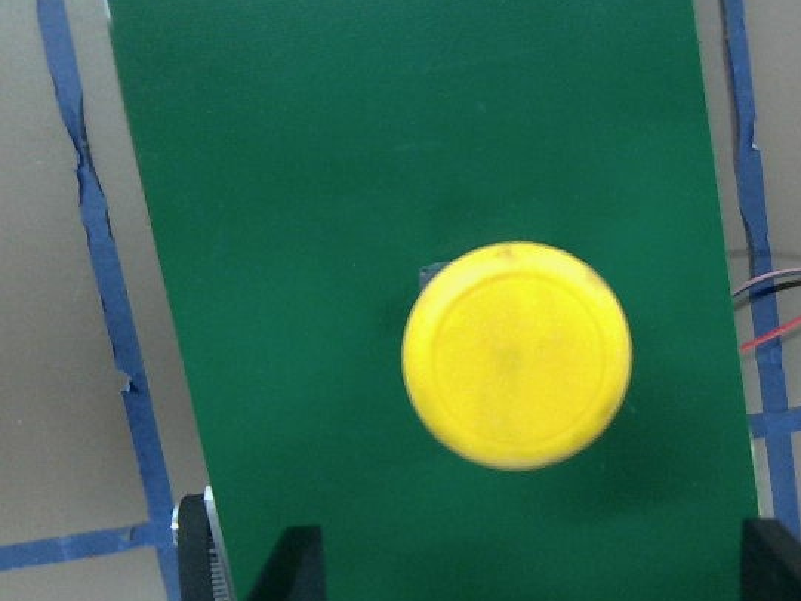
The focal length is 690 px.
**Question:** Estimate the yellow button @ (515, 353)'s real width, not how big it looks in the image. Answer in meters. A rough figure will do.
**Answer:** 0.05 meters

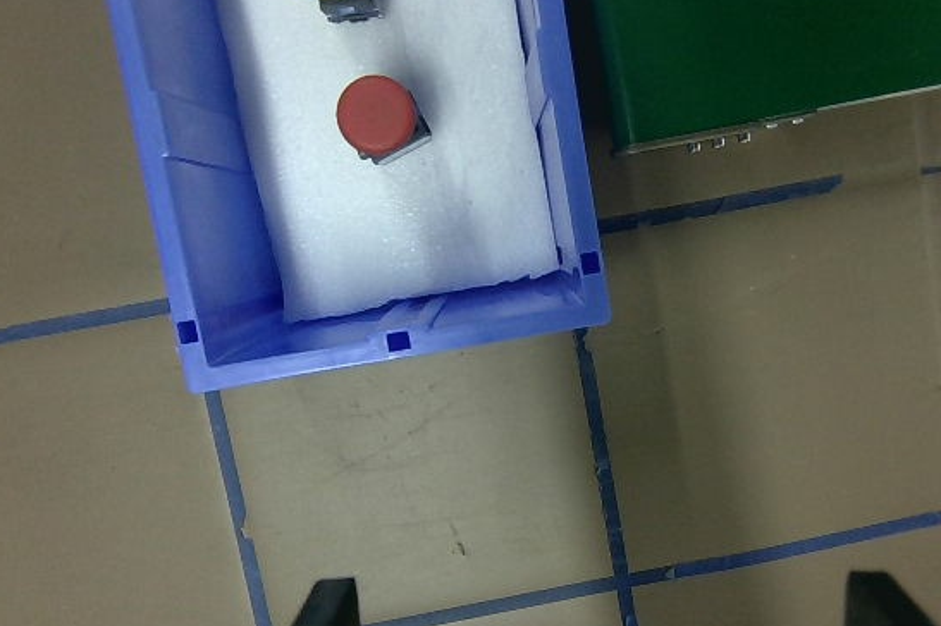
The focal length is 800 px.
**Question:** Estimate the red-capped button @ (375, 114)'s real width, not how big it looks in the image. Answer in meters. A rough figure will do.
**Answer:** 0.04 meters

